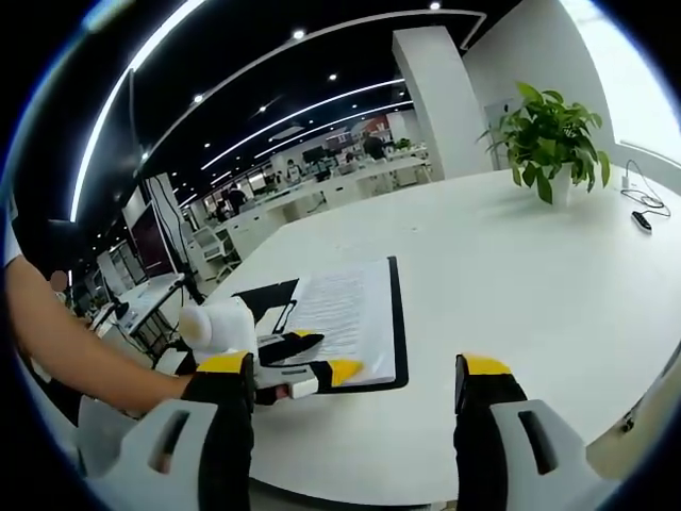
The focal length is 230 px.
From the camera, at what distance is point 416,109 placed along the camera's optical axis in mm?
2526

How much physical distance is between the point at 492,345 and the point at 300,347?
0.816 feet

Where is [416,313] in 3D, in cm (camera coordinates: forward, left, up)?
(32.3, -10.2, -8.1)

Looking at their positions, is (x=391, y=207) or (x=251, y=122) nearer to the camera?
(x=391, y=207)

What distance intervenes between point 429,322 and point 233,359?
0.849 ft

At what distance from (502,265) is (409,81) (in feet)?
10.239

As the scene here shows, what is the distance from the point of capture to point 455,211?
0.626 meters

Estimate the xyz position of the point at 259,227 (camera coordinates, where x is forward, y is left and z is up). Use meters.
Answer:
(2.625, 1.123, 0.409)

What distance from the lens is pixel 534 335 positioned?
197 millimetres

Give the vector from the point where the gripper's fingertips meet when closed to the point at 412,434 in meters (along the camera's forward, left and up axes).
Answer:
(0.041, -0.058, -0.111)

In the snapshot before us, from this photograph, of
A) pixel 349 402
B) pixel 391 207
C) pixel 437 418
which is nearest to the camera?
pixel 437 418

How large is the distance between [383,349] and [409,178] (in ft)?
16.150

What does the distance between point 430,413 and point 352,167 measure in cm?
432.2

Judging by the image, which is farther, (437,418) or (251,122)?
(251,122)

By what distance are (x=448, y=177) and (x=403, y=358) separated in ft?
9.168

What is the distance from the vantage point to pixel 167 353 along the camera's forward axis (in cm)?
42.2

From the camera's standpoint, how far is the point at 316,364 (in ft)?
0.741

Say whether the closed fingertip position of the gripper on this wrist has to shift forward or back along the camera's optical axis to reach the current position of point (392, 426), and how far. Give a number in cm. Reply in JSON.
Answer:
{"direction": "forward", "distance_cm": 5.7}

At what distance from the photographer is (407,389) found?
218mm

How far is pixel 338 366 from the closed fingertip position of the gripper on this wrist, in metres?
0.121

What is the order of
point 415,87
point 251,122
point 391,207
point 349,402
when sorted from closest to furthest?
point 349,402
point 391,207
point 415,87
point 251,122

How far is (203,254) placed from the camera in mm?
2921

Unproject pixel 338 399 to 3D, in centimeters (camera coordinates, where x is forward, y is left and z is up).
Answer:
(23.2, 1.2, -16.7)

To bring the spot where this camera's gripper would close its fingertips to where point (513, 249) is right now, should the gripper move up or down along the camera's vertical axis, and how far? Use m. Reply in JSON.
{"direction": "up", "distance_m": 0.083}

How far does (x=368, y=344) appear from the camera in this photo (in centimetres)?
28.6

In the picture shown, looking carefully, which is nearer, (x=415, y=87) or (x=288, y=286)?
(x=288, y=286)

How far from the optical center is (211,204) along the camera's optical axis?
16.517ft
